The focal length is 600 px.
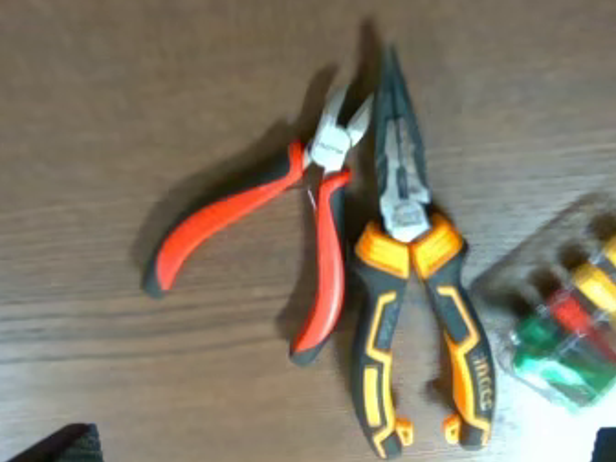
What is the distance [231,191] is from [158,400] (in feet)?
0.343

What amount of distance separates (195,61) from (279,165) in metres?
0.046

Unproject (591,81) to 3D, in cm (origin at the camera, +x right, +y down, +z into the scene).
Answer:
(10.0, -5.3, 20.4)

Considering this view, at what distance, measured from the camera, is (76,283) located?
24.0cm

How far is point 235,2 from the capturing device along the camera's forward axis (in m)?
0.199

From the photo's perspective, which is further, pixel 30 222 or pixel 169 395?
pixel 169 395

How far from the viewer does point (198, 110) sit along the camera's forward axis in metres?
0.213

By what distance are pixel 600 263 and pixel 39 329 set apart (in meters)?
0.226

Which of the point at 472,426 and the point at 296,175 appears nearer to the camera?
the point at 296,175

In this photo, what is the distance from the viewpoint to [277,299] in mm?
240

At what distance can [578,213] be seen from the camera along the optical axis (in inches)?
8.77

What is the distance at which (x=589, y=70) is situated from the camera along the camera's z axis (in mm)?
203

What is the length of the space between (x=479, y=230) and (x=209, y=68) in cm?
11.6

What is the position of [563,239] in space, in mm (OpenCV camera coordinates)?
(100, 3, 227)

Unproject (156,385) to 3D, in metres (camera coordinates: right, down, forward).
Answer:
(-0.064, 0.066, 0.258)

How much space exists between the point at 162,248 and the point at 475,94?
12.7cm

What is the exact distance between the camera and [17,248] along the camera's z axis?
235 mm

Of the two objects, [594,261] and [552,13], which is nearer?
[552,13]

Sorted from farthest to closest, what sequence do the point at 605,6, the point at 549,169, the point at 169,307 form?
1. the point at 169,307
2. the point at 549,169
3. the point at 605,6

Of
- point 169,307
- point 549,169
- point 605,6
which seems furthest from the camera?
point 169,307

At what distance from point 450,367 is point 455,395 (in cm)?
1.5

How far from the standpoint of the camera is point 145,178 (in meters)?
0.223

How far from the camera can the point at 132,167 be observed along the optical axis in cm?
22.1
